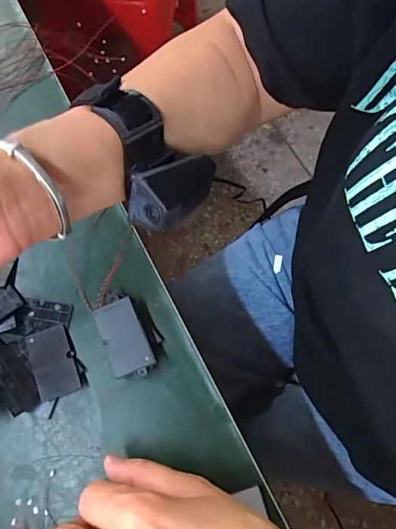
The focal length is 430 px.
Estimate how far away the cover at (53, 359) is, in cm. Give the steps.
Edges: (43, 330), (63, 396)
Real span ≈ 4.9 cm
Apparent span = √((63 − 43)² + (396 − 330)²) = 69 px
Distance = focal length × real span ÷ apparent span = 430 × 4.9 ÷ 69 = 30.5 cm
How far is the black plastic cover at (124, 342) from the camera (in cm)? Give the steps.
Edges: (114, 301), (144, 375)
Real span ≈ 5.6 cm
Apparent span = √((144 − 114)² + (375 − 301)²) = 80 px
Distance = focal length × real span ÷ apparent span = 430 × 5.6 ÷ 80 = 30.1 cm
